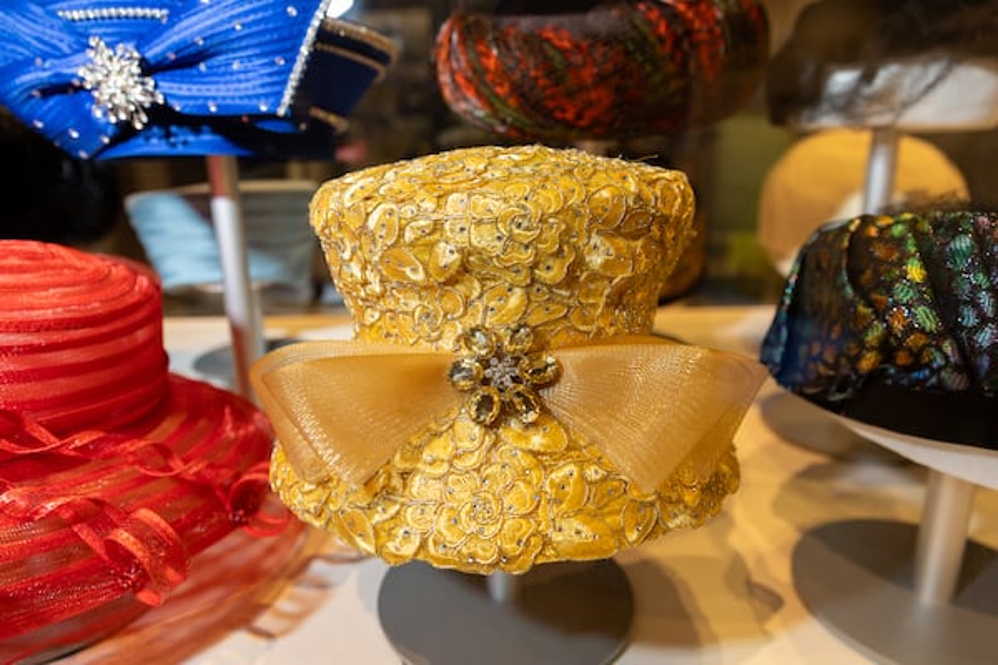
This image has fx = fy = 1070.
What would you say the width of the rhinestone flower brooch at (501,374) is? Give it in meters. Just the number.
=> 0.050
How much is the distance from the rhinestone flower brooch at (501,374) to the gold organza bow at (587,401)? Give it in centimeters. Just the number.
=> 4.6
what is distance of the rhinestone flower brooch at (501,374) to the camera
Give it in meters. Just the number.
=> 0.535
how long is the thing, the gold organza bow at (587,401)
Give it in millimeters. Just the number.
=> 246
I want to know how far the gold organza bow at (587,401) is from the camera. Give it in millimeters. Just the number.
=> 539
